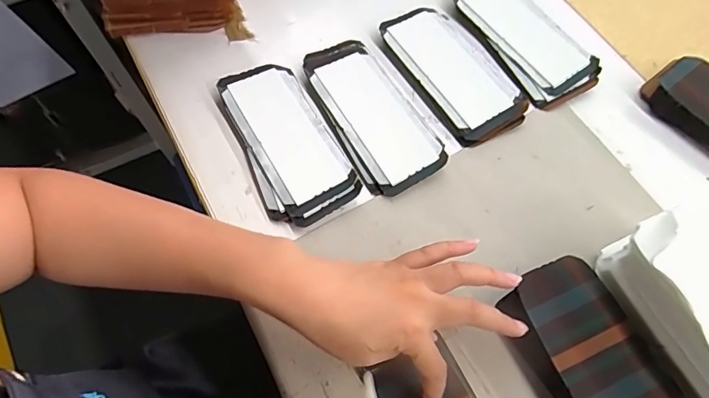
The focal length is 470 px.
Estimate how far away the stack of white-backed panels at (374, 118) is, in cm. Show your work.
Opposite edges: (332, 46), (416, 184)
Real span ≈ 16.0 cm
Span in the image = sqrt((416 - 332)^2 + (184 - 46)^2) = 162 px
Depth = focal length * real span / span in the image = 470 * 16.0 / 162 = 46.4 cm
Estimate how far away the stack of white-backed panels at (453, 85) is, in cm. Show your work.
Opposite edges: (403, 13), (503, 131)
Real span ≈ 16.0 cm
Span in the image = sqrt((503 - 403)^2 + (131 - 13)^2) = 155 px
Depth = focal length * real span / span in the image = 470 * 16.0 / 155 = 48.5 cm
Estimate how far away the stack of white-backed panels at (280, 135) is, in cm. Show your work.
Opposite edges: (239, 73), (322, 218)
Real span ≈ 15.9 cm
Span in the image = sqrt((322 - 239)^2 + (218 - 73)^2) = 167 px
Depth = focal length * real span / span in the image = 470 * 15.9 / 167 = 44.7 cm
